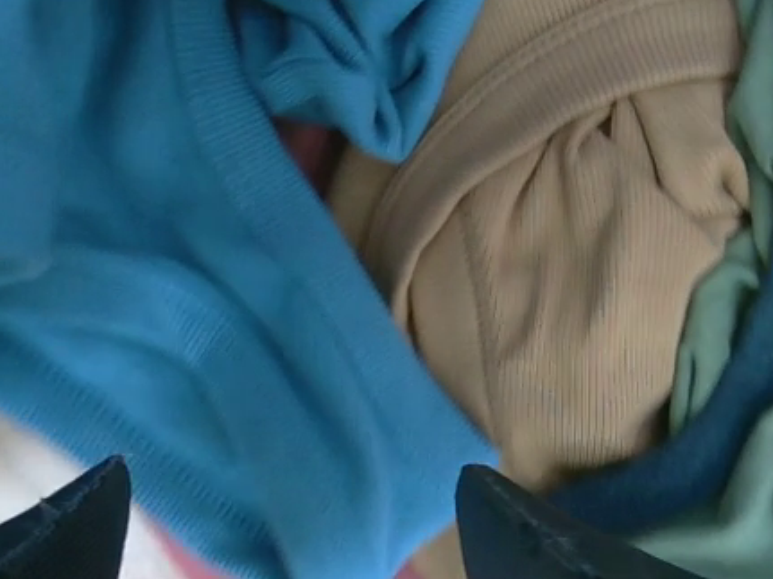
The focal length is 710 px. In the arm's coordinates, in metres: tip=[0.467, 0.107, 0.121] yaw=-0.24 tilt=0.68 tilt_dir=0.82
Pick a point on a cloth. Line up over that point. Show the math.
Cloth: pixel (15, 169)
Going straight down, the gripper lands at: (250, 429)
Error right in the picture ≈ -0.049 m
Error up in the picture ≈ 0.063 m
Picture right, in the arm's axes = (cos(yaw), sin(yaw)) = (cos(-0.24), sin(-0.24)) = (0.971, -0.238)
Picture up, in the arm's axes = (-sin(yaw), cos(yaw)) = (0.238, 0.971)
Move = error right · picture right + error up · picture up = -0.049 · (0.971, -0.238) + 0.063 · (0.238, 0.971) = (-0.033, 0.073) m
Target = tip + move = (0.467, 0.107) + (-0.033, 0.073) = (0.434, 0.180) m
Distance to move = √((-0.033)² + 0.073²) = 0.080 m
Lined up before the move (within 0.02 m)? 0.080 ≥ 0.02, so no
